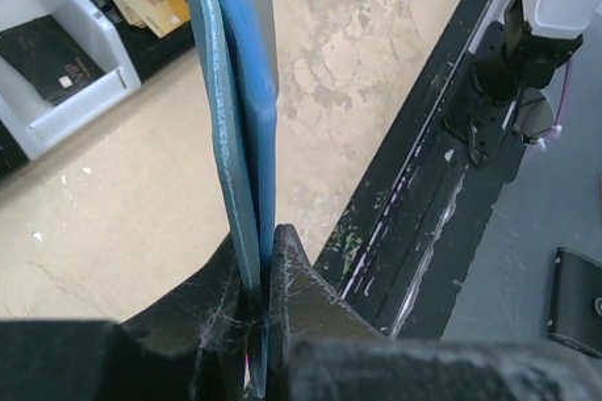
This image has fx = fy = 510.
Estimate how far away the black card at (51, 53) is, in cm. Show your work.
Physical span: about 6.2 cm
Edge pixels: (24, 79), (71, 35)
Span in pixels = sqrt((71 - 24)^2 + (79 - 35)^2) = 64 px
Depth = focal length * physical span / span in pixels = 510 * 6.2 / 64 = 49.4 cm
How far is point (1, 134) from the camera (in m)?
0.409
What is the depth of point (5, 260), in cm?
43.0
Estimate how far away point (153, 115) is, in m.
0.514
